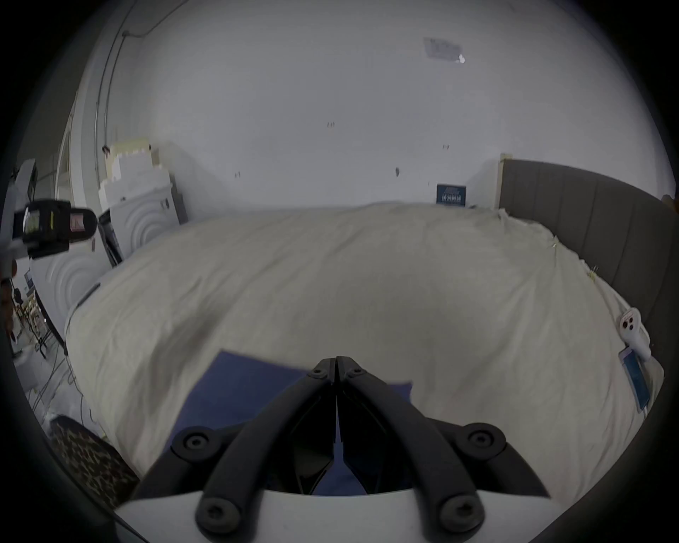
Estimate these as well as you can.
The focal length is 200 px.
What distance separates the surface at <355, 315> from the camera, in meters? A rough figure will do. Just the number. 0.30
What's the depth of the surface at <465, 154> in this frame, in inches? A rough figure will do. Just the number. 33
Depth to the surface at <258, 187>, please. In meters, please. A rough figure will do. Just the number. 1.12
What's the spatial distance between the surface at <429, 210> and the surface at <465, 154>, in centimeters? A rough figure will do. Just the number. 47
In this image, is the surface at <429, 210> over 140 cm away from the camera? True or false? False.
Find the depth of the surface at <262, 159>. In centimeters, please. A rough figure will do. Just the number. 103
